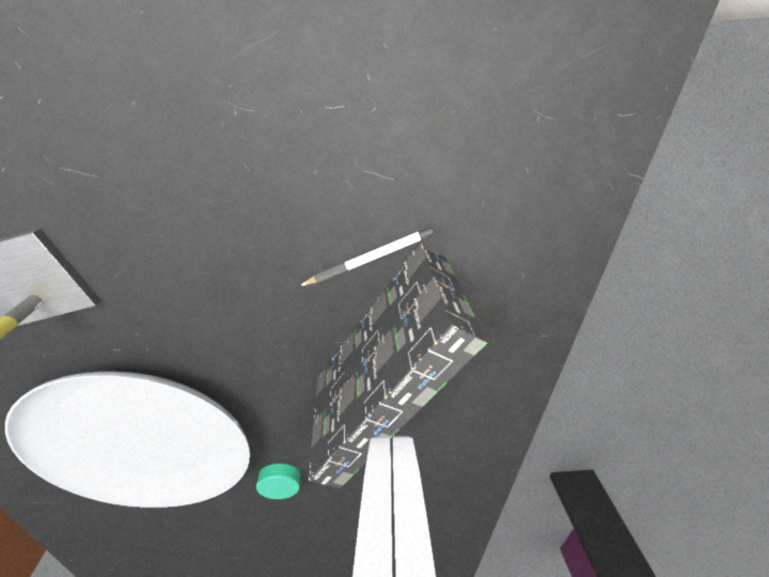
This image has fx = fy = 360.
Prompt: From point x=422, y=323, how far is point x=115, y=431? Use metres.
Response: 0.426

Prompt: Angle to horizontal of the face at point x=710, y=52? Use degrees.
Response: 0

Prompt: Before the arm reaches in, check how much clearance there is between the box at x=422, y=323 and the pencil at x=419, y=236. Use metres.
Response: 0.004

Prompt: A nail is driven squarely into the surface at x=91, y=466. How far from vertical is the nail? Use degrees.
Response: 26

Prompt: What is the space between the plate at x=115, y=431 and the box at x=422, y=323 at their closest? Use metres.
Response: 0.101

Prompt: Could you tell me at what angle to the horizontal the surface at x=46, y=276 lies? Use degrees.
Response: 0

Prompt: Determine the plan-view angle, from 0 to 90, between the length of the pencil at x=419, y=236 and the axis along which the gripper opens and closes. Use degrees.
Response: 21

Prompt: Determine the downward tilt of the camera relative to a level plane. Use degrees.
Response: 56

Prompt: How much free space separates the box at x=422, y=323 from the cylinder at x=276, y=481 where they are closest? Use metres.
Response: 0.180

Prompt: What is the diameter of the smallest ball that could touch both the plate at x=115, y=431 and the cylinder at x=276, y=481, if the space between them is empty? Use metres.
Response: 0.037

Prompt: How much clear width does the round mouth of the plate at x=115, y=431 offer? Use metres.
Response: 0.253

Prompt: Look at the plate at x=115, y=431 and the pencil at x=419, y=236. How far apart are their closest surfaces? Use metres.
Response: 0.172

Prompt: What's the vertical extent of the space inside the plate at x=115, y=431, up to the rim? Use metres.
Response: 0.027

